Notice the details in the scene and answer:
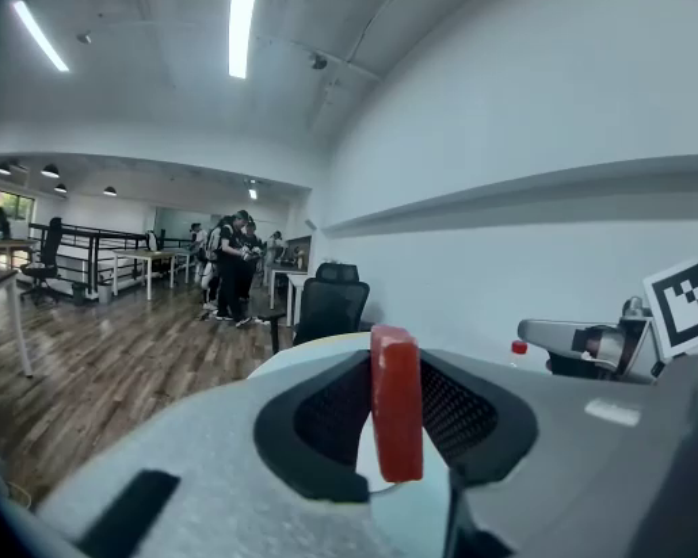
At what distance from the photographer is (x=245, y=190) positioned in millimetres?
5067

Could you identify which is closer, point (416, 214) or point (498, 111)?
point (498, 111)

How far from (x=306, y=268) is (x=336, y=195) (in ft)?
6.31

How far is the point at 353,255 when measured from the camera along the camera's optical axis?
2376 mm

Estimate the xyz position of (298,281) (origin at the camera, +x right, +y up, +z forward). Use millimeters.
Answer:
(-624, -30, 2558)

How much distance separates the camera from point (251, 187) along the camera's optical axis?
491.3 cm

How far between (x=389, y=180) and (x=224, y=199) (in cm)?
522.5

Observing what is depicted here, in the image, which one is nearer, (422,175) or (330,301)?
(422,175)

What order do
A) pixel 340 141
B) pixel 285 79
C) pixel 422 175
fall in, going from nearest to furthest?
pixel 422 175 < pixel 285 79 < pixel 340 141

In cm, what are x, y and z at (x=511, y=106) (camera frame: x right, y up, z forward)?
(69.2, 75.3, 52.9)

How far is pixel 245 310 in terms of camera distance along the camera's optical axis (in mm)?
3425

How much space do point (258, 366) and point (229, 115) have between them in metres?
3.60

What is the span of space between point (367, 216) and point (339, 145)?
1747 mm

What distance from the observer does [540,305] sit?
624 mm

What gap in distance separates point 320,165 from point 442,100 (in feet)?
8.80

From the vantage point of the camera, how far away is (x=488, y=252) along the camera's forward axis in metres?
0.86

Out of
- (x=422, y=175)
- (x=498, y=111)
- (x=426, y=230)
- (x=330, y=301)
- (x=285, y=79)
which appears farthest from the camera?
(x=285, y=79)

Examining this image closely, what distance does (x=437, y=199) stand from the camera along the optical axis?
103.9 cm

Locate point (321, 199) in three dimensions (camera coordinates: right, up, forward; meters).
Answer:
(-0.484, 1.333, 3.321)

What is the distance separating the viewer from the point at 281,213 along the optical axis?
5509 millimetres

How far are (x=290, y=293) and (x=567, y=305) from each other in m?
3.02

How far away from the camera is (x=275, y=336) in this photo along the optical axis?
49.88 inches
